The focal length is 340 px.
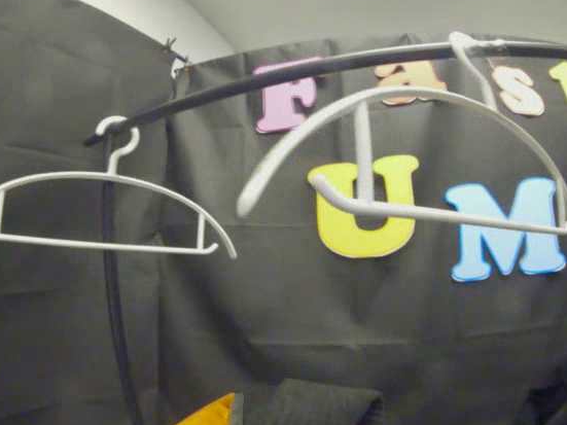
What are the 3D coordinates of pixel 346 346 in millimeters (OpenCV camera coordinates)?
(166, 379, 757)

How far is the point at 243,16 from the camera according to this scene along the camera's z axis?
7.888ft

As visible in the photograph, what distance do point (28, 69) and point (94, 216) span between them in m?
0.56

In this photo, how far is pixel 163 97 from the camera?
1257 mm

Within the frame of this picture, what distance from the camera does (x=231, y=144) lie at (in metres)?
1.16

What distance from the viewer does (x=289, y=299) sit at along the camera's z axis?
2.771 ft

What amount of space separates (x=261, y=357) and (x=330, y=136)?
768 millimetres

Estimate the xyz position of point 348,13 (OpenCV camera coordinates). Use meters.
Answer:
(0.595, -1.904, 2.269)

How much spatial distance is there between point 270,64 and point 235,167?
0.54m

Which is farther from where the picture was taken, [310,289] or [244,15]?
[244,15]

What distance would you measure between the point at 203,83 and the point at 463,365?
58.27 inches

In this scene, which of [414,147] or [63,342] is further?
[414,147]

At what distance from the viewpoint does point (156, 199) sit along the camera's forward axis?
1.08 m

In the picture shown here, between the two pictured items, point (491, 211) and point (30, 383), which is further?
point (491, 211)

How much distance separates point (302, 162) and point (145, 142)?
1.904ft

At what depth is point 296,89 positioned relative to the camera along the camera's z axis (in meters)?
1.15

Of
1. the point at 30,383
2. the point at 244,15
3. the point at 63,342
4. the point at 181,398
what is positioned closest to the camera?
the point at 30,383

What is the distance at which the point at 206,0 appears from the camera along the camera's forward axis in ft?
7.19

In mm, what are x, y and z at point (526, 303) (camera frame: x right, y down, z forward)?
(627, 246, 636)

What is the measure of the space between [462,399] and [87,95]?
4.808ft

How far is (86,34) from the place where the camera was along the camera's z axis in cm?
87.6

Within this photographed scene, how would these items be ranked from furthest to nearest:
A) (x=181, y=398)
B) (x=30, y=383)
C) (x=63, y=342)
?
1. (x=181, y=398)
2. (x=63, y=342)
3. (x=30, y=383)

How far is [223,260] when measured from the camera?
0.94m
